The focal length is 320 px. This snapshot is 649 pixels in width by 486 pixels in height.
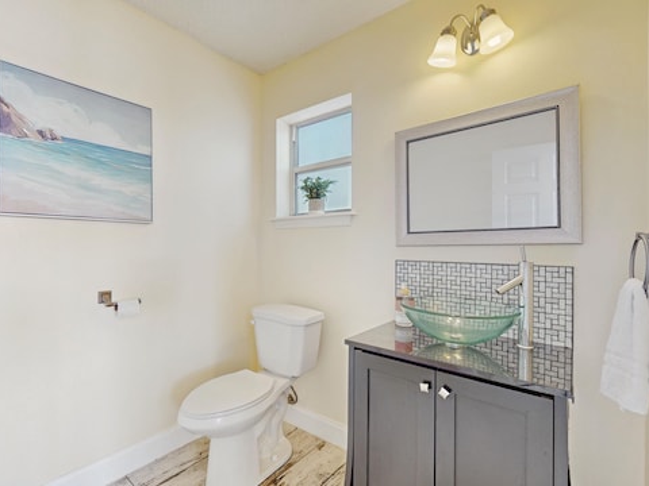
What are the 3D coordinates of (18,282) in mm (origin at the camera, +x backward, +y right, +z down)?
(-1263, -1296, 168)

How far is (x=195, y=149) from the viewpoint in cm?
193

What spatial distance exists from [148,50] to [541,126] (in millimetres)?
1951

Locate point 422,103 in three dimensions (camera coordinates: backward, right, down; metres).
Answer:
(-1.68, 0.48, -0.70)

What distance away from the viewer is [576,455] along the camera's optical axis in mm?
1321

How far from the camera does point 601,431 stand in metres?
1.28

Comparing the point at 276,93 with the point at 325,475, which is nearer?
the point at 325,475

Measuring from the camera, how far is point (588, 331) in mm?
1308

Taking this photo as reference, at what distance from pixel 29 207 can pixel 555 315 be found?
2.21 meters

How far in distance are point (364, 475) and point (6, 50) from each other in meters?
2.28

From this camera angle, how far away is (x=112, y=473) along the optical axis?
1541 mm

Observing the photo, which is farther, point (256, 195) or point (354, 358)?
point (256, 195)

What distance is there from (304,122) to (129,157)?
1.19 metres

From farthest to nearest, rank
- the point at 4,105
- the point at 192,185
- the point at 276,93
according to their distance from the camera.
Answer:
the point at 276,93
the point at 192,185
the point at 4,105

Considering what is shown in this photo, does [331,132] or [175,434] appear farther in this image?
[331,132]

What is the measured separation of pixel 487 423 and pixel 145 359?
5.32 feet

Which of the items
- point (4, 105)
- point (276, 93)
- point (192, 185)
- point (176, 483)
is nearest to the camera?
point (4, 105)

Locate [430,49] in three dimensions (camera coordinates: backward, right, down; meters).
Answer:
(-1.66, 0.51, -0.96)

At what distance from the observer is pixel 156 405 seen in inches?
68.6

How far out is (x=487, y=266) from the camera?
1495 millimetres

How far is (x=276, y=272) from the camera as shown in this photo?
2263mm

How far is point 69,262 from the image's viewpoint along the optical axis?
4.63 feet

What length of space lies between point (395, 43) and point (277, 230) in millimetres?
1299
